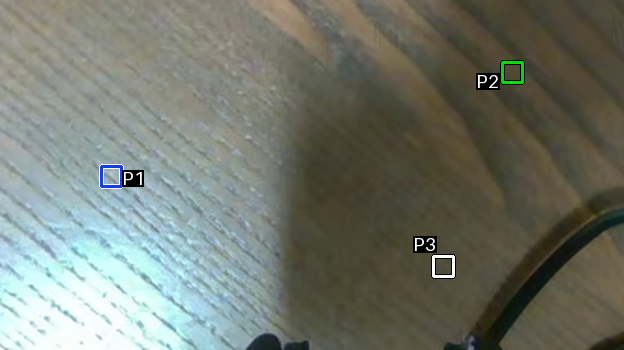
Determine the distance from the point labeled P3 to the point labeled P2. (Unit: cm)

Just about 5.8 centimetres.

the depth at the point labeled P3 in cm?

Roughly 16.6 centimetres.

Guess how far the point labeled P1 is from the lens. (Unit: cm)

16.1 centimetres from the camera.

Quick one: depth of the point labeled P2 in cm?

Close to 16.5 centimetres.

